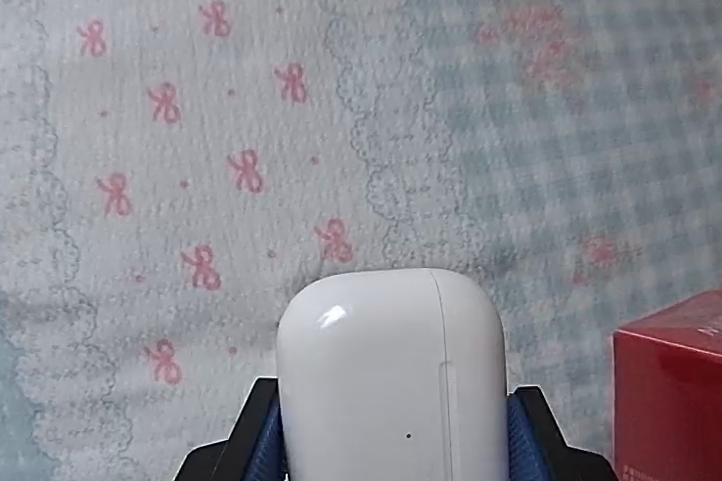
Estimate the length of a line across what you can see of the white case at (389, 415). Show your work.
Actual span: about 4.2 cm
Edge pixels: (283, 423), (506, 408)
Span in the image = sqrt((506 - 283)^2 + (423 - 408)^2) = 224 px
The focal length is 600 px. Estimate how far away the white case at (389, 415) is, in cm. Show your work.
Depth = focal length * actual span / span in the image = 600 * 4.2 / 224 = 11.2 cm
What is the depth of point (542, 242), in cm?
23.7
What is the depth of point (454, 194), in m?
0.229
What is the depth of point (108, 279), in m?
0.191
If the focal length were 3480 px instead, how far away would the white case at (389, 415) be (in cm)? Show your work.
Depth = focal length * actual span / span in the image = 3480 * 4.2 / 224 = 65.2 cm
